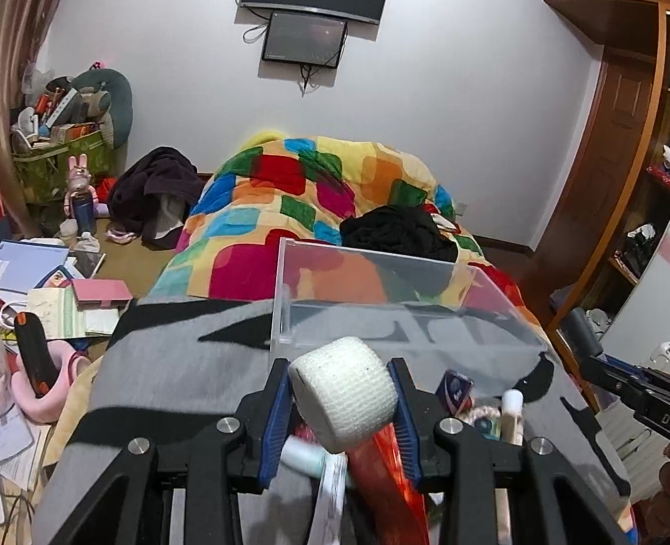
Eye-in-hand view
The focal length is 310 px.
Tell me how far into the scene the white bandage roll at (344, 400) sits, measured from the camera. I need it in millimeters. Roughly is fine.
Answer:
88 mm
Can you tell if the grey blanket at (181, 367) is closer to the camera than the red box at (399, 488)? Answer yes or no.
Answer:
No
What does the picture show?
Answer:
A gripper holds a white roll in front of a clear box on a bed in a cluttered room.
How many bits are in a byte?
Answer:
Eight bits
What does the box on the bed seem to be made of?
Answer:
It seems to be made of clear plastic.
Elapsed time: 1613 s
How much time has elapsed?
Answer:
1613 seconds have elapsed.
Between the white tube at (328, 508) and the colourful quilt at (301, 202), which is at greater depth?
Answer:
The colourful quilt
